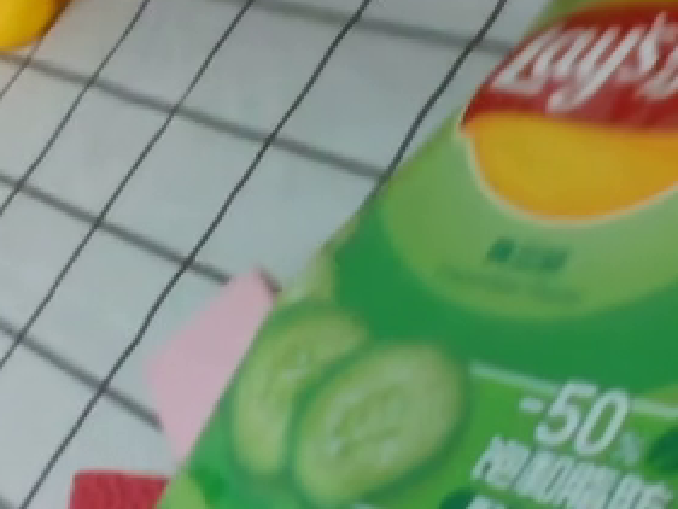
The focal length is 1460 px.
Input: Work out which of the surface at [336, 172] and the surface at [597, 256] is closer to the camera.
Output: The surface at [597, 256] is closer.
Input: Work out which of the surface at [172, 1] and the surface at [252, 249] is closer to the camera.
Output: The surface at [252, 249] is closer.
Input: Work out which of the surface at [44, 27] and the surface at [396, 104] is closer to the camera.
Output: The surface at [396, 104] is closer.
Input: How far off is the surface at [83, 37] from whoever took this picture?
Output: 0.450 m, roughly.
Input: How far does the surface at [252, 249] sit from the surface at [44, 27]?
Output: Close to 0.154 m.
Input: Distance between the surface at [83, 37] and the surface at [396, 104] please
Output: Close to 0.138 m.
